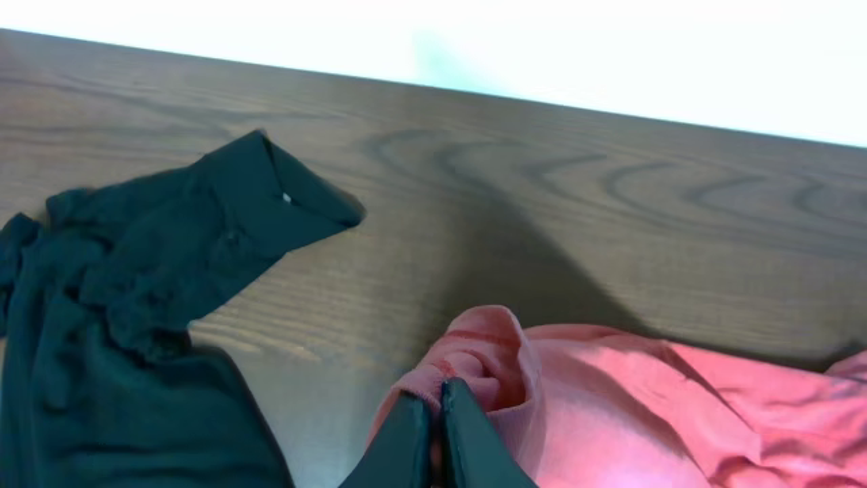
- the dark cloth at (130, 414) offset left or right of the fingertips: left by 29.0 cm
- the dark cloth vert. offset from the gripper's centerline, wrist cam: down by 25.5 cm
